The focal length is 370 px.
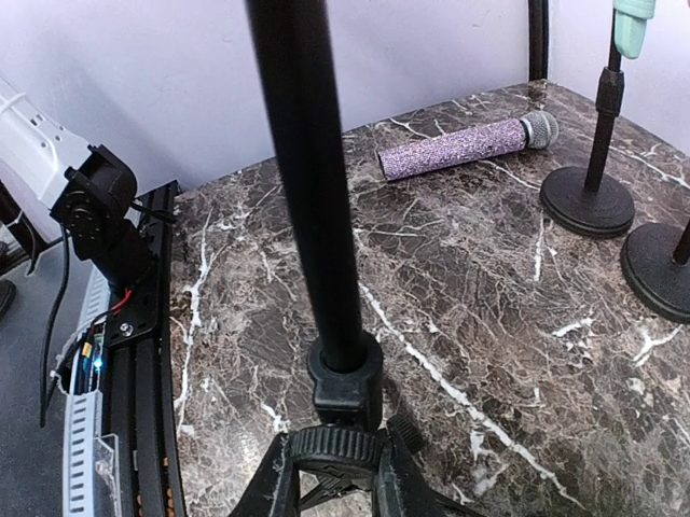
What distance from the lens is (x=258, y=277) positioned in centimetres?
35.4

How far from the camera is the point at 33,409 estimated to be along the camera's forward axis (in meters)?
0.279

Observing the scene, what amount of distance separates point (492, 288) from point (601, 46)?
528mm

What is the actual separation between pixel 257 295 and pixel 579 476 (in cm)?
30.0

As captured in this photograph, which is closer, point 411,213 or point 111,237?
point 111,237

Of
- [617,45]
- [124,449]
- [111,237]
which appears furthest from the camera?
[111,237]

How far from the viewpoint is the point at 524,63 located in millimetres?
599

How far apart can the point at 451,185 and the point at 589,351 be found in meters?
0.235

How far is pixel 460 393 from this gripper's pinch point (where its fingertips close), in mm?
168

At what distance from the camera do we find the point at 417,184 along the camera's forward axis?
40.6 centimetres

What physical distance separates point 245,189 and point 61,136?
25.3 cm

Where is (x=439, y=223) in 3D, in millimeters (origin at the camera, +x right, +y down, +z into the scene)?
(103, -36, 355)

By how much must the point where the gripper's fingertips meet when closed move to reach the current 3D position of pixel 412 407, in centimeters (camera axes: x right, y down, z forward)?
(5.2, 4.9, 14.0)

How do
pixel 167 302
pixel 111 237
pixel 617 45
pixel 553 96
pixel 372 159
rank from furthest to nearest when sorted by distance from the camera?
pixel 553 96 > pixel 372 159 > pixel 167 302 > pixel 111 237 > pixel 617 45

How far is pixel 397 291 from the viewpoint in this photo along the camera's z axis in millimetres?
307

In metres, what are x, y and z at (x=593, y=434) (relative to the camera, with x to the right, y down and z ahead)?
(0.171, 0.116, 0.183)

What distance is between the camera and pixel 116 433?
254 millimetres

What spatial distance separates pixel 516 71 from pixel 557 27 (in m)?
0.129

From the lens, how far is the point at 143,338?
323 mm

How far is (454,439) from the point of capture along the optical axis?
211 millimetres

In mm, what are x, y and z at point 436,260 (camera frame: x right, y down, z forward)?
(91, 1, 322)

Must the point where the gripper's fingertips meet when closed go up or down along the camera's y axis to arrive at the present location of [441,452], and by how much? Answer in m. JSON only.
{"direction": "down", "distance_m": 0.071}

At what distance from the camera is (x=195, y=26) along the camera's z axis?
16.42 inches

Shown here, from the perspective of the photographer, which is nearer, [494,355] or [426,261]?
[494,355]

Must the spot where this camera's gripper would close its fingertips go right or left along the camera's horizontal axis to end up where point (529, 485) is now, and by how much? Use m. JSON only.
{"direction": "right", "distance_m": 0.119}

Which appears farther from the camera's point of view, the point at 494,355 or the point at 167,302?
the point at 167,302

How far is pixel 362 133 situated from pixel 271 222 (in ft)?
0.711
